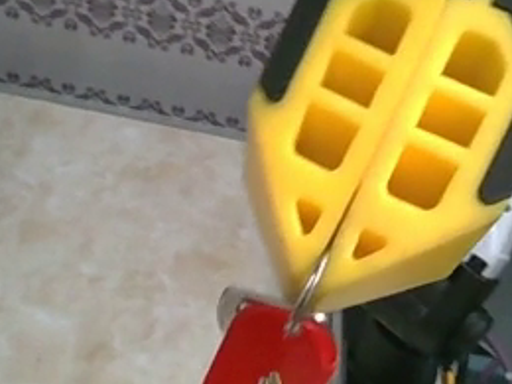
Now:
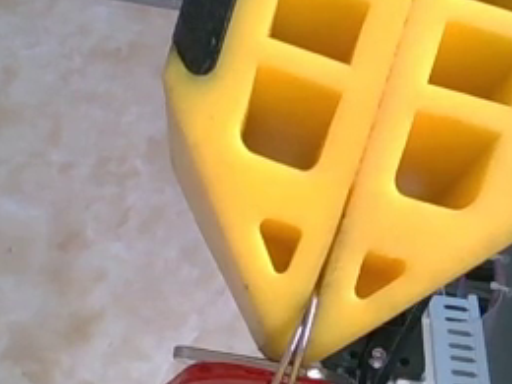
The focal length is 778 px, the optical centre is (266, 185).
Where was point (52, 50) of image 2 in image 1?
[85, 167]
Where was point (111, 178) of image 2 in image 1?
[138, 291]
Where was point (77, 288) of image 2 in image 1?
out of view
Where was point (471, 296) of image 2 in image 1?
out of view
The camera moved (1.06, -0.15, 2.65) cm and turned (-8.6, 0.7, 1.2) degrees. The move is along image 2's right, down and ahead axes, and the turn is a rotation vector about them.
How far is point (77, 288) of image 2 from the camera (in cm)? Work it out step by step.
Match in image 1: out of view, so can't triangulate
Depth by eye ≈ 52.5 cm
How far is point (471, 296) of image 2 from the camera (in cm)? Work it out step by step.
Match in image 1: out of view, so can't triangulate
Depth by eye ≈ 58.1 cm
